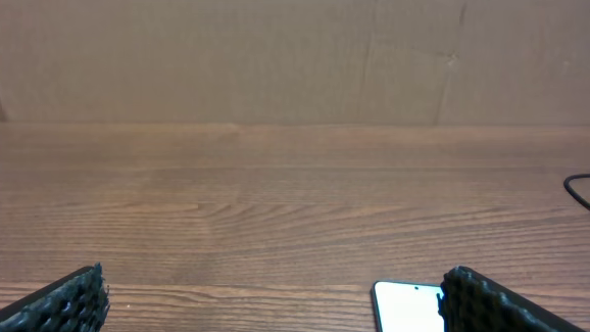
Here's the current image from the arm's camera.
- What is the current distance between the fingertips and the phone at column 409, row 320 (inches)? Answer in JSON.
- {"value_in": 8.7}
